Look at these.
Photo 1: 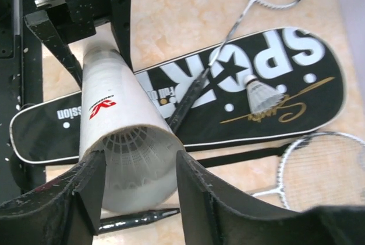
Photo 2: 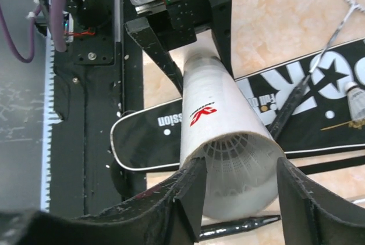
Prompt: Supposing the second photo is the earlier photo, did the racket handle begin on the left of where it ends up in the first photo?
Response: No.

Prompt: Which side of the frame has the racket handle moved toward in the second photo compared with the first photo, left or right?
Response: Right.

